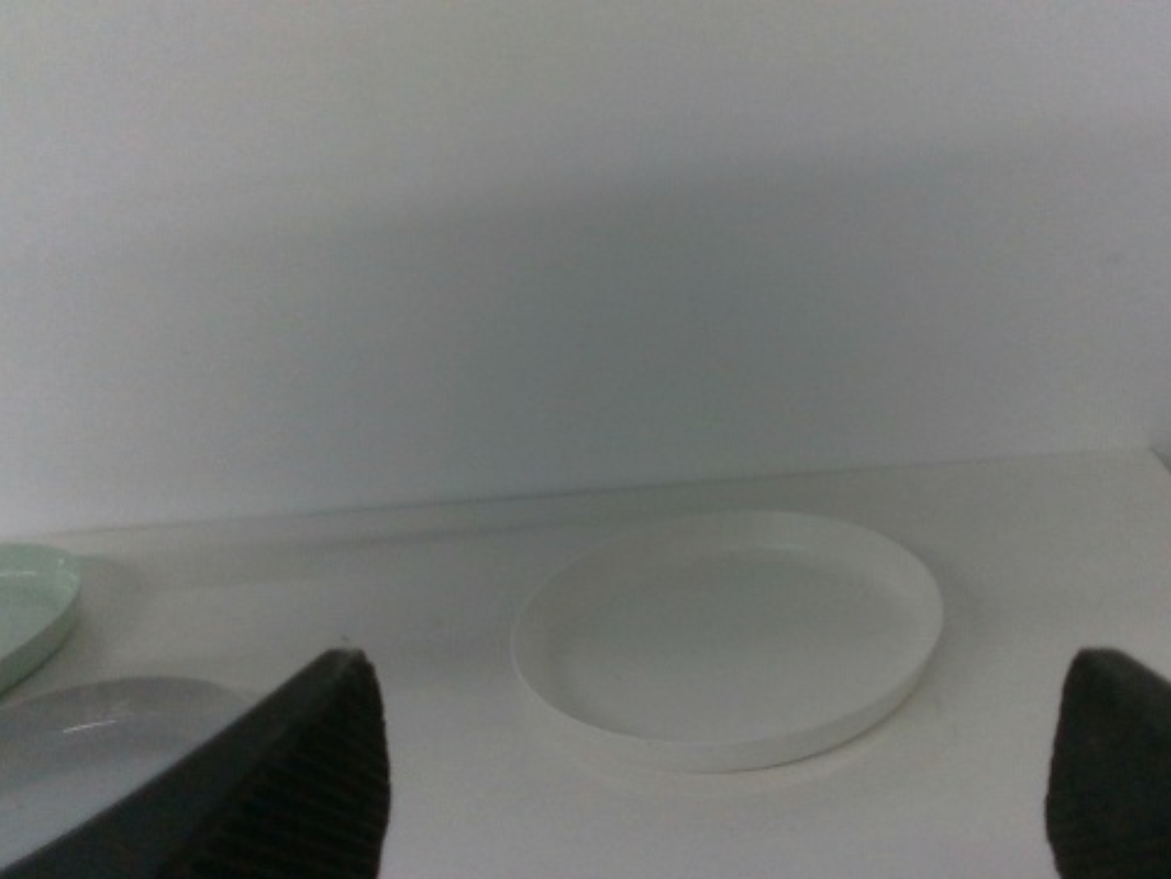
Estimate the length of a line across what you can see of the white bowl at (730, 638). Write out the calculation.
Real size ≈ 17.8 cm
Opposite edges: (513, 642), (938, 642)
Size in pixels = 938 - 513 = 425 px
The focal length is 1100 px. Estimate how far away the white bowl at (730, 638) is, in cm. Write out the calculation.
Depth = focal length · real size / size in pixels = 1100 · 17.8 / 425 = 46.1 cm
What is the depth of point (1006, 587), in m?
0.503
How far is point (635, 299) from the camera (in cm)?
61.3
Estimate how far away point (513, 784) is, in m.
0.411
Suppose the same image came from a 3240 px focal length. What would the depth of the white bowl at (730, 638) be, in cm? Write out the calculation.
Depth = focal length · real size / size in pixels = 3240 · 17.8 / 425 = 135.7 cm
